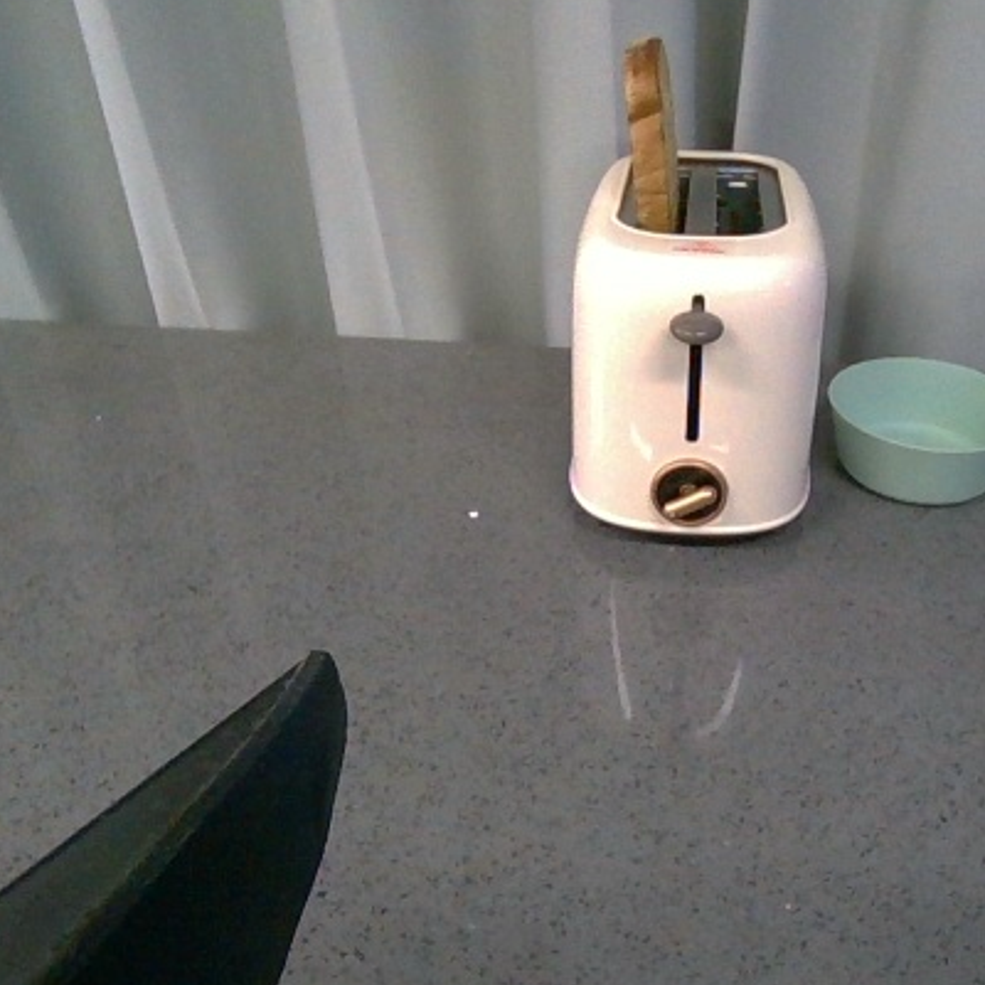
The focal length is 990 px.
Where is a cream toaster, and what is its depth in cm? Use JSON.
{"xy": [698, 323], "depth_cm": 44.5}
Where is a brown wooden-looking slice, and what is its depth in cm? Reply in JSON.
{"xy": [648, 89], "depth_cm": 49.9}
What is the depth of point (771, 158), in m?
0.63
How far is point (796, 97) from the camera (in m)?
0.65
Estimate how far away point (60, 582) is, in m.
0.52
